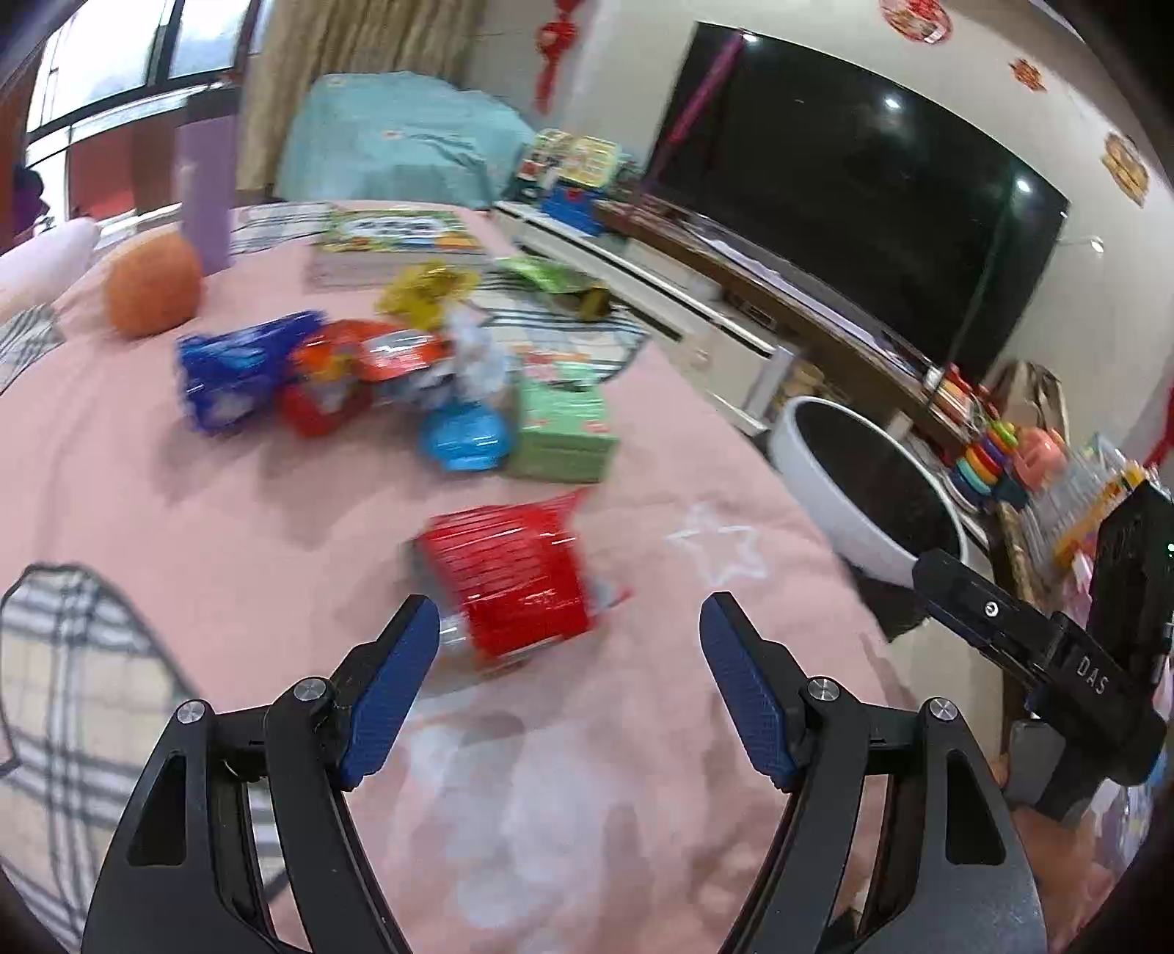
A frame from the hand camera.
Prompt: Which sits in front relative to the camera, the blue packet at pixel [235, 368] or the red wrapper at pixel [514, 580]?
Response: red wrapper

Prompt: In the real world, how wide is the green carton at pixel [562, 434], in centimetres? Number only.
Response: 4.8

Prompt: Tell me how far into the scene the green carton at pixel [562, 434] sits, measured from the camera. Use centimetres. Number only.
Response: 21.8

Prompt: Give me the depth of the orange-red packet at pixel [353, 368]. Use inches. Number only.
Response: 7.2

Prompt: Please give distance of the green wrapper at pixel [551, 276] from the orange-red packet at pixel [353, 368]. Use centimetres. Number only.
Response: 26.5

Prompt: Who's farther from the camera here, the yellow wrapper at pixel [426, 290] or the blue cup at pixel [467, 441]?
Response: yellow wrapper

